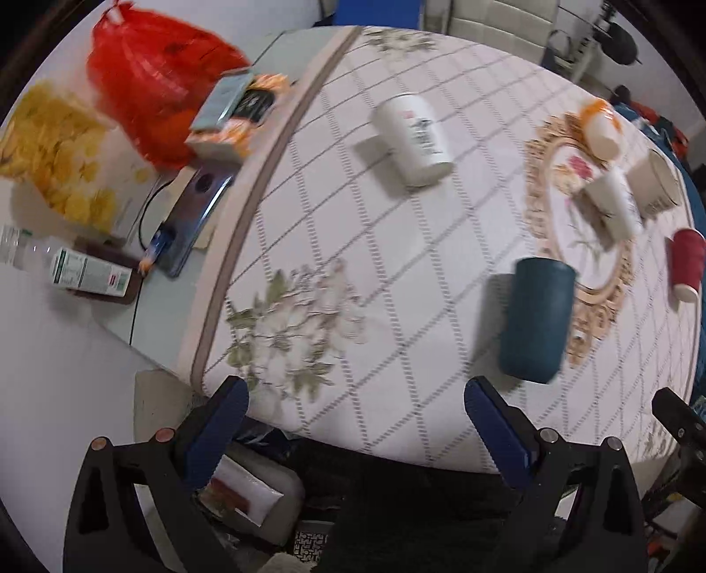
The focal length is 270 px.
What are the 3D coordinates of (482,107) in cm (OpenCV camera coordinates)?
(17.7, -26.5, 27.5)

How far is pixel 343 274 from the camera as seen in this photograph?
0.874ft

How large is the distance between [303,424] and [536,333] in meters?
0.232

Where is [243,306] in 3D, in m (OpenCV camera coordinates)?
(-0.119, 0.008, 0.275)

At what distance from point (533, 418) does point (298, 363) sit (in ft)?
0.850

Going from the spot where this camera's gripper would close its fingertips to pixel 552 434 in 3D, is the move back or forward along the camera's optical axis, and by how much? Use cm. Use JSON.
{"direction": "back", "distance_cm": 6.8}

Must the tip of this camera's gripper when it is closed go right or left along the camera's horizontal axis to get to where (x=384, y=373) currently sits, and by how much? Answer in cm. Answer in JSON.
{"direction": "right", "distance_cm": 2.9}

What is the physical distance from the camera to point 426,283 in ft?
0.842

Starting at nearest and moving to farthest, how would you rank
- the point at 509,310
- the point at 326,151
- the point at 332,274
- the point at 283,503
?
the point at 509,310
the point at 332,274
the point at 326,151
the point at 283,503

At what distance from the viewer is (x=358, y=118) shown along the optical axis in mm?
290

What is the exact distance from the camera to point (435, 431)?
0.236 m

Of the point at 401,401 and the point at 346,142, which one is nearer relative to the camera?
the point at 401,401

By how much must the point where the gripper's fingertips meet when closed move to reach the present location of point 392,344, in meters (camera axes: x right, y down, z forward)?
(0.036, 0.008, 0.122)

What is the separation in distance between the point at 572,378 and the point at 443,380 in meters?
0.163

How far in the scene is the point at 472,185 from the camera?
10.37 inches

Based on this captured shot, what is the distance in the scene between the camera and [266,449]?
0.710 m

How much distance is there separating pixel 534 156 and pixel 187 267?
46.8cm

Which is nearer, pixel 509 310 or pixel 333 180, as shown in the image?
pixel 509 310

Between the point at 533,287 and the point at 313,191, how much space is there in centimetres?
24.1

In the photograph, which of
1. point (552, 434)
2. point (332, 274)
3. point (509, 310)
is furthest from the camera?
point (332, 274)

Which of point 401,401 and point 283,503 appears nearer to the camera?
point 401,401

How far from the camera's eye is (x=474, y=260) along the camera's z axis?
0.833 feet

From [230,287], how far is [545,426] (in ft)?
1.265

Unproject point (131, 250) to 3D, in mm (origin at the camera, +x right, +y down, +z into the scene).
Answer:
(-348, -75, 312)

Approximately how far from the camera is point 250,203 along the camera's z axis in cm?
28.9

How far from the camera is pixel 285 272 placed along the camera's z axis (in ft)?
0.898

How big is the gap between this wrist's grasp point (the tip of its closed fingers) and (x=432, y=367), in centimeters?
14.1
